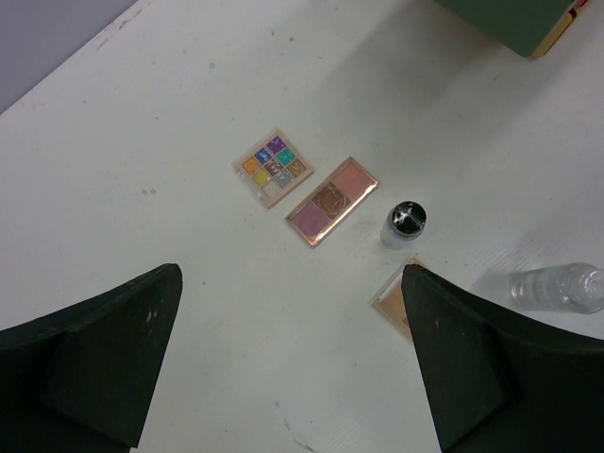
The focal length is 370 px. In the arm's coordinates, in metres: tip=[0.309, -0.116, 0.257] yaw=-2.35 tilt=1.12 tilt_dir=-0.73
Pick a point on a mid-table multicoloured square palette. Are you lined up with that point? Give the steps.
Mid-table multicoloured square palette: at (274, 162)
Going straight down, the gripper lands at: (328, 301)
Gap right in the image ≈ -0.060 m
Gap up in the image ≈ 0.160 m
Image right, in the arm's axes = (cos(yaw), sin(yaw)) = (cos(-2.35), sin(-2.35)) = (-0.703, -0.711)
Image up, in the arm's axes = (-sin(yaw), cos(yaw)) = (0.711, -0.703)
Move = gap right · image right + gap up · image up = -0.060 · (-0.703, -0.711) + 0.160 · (0.711, -0.703) = (0.156, -0.070) m
Target = tip + move = (0.309, -0.116) + (0.156, -0.070) = (0.465, -0.186) m
Length of the move = √(0.156² + (-0.070)²) = 0.171 m
Lined up (within 0.02 m)? 0.171 ≥ 0.02, so no
